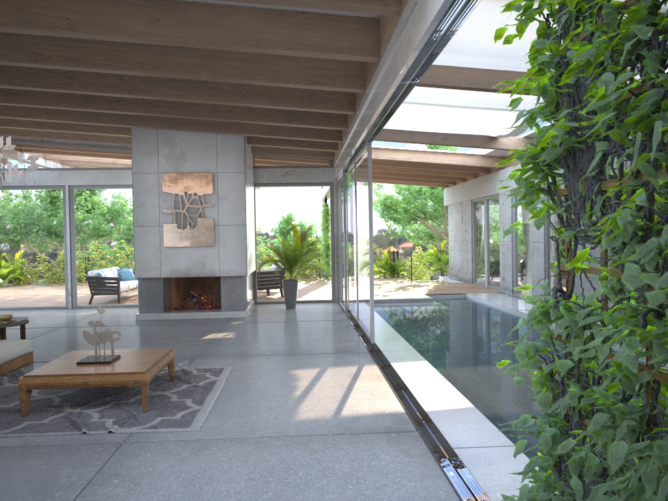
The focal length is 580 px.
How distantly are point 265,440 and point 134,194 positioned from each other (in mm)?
7519

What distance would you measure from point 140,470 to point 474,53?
536 cm

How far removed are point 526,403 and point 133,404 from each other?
3.48m

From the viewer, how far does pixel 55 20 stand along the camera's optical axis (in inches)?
208

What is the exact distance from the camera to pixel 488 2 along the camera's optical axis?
17.6ft

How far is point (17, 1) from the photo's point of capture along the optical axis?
5.25 meters

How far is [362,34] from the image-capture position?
5.45 meters

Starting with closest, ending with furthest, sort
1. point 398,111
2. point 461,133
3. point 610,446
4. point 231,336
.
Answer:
point 610,446, point 231,336, point 398,111, point 461,133

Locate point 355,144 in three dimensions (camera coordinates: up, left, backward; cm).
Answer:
(149, -30, -813)

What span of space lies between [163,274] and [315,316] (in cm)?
289

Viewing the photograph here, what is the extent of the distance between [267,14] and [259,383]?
140 inches

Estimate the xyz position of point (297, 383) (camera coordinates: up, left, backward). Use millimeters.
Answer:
(-1330, 367, -5767)

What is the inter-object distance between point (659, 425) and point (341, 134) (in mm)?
9212

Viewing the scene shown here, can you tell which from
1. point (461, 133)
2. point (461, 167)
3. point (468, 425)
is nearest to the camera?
point (468, 425)

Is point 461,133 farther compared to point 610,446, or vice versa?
point 461,133

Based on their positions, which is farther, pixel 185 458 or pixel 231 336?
pixel 231 336

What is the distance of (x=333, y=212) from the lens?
12.9 metres

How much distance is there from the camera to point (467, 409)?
483cm

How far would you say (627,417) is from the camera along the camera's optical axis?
1333 mm

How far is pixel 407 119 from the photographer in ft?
33.2

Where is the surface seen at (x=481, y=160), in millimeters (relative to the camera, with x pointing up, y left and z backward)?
(2251, -3664, -14411)

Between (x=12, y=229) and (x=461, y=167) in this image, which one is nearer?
(x=12, y=229)

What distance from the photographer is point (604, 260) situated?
152 centimetres
